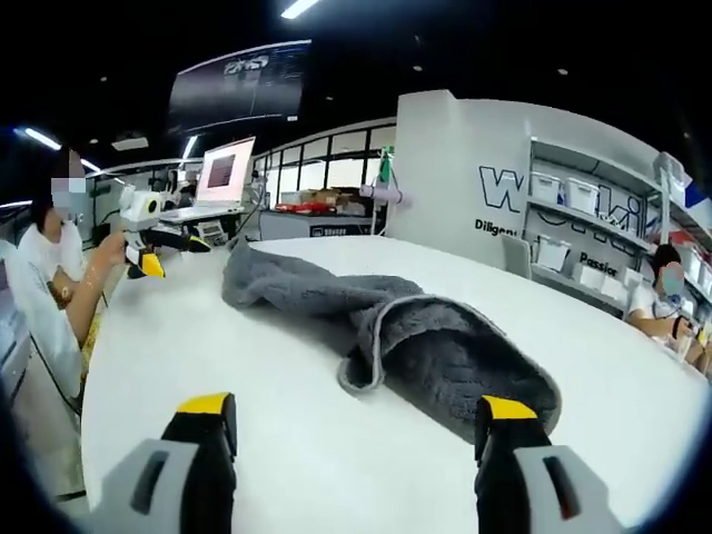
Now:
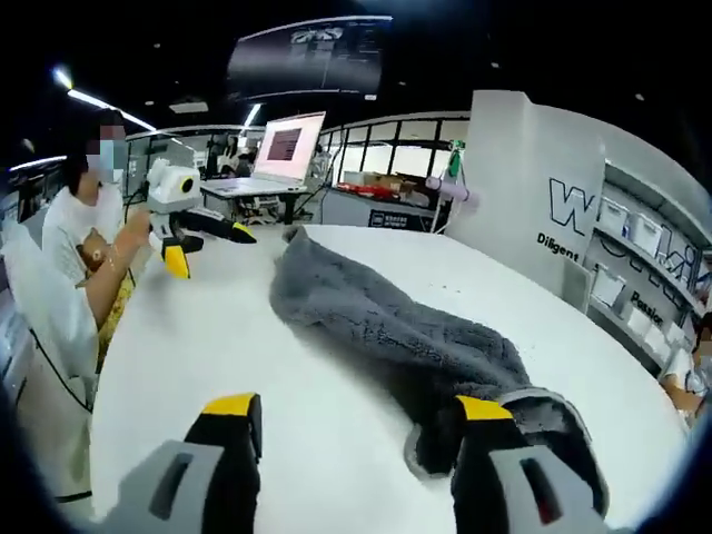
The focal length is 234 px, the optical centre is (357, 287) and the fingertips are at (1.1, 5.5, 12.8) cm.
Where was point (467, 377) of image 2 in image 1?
[371, 304]
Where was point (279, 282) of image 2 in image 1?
[227, 280]
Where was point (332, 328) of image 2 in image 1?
[269, 299]
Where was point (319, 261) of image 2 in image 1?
[259, 261]
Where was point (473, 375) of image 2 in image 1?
[374, 300]
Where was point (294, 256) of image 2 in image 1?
[237, 259]
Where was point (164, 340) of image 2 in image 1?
[139, 346]
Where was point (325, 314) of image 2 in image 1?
[263, 288]
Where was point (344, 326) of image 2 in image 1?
[277, 294]
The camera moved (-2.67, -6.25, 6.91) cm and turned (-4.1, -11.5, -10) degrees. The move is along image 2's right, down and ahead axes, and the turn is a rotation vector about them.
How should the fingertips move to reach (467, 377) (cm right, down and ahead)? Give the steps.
Same point in image 1: (371, 304)
Lens distortion: too large to triangulate
Estimated depth ≈ 16.4 cm
Right of the camera ≈ 8.9 cm
Down from the camera ≈ 7.3 cm
Offset = (right, down, depth) - fingertips = (8.9, 7.3, 16.4) - (1.1, 5.5, 12.8) = (7.8, 1.8, 3.6) cm
Between the fingers? no
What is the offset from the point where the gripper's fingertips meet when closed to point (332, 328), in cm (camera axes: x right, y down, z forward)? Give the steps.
Same point in image 1: (269, 299)
Lens distortion: small
Without the rotation = (269, 299) rotated by (4.1, 11.5, 10) degrees = (320, 271)
Disparity in y = 271 - 328 = -57 px
Pixels from centre = 271 - 287 = -16 px
Depth = (focal length · move down - pixels from centre · move ahead) / disparity = (234 · (-6.25) - (-16) · 6.91) / (-57) = (-1462.5 - (-110.56)) / (-57) = -1351.94 / (-57) = 23.7 cm
Right of the camera = (x - centre x) · depth / focal length = (332 - 357) · 23.7 / 234 = -2.5 cm
Down from the camera = (y - centre y) · depth / focal length = (328 - 287) · 23.7 / 234 = 4.2 cm
Offset = (right, down, depth) - fingertips = (-2.5, 4.2, 23.7) - (1.1, 5.5, 12.8) = (-3.6, -1.3, 10.9) cm
Between the fingers? no
